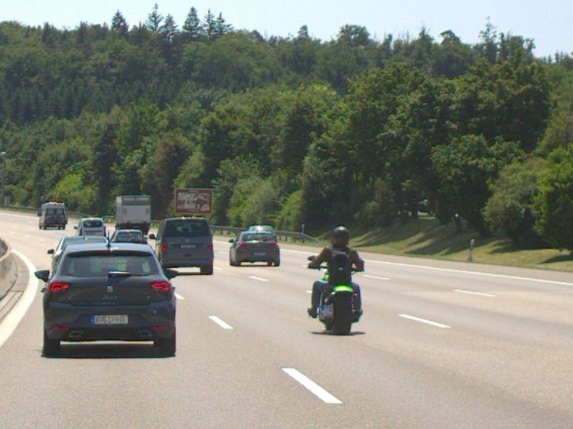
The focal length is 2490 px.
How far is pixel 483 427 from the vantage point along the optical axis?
19512 mm

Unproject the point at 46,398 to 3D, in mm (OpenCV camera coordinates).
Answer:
(-2214, 1698, 22973)

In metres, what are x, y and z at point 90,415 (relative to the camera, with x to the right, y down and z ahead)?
(-1.63, 1.67, 20.77)

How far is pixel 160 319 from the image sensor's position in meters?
29.6

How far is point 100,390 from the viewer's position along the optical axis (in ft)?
79.1

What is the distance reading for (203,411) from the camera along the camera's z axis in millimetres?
21149

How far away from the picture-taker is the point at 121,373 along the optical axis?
26.9 metres

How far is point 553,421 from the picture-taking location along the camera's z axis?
2025 centimetres

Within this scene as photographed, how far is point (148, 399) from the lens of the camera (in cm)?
2279

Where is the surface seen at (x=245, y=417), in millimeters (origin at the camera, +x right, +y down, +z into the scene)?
(-337, 1672, 20671)

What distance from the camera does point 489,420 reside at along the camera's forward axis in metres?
20.5

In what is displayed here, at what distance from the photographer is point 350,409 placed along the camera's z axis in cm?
2164
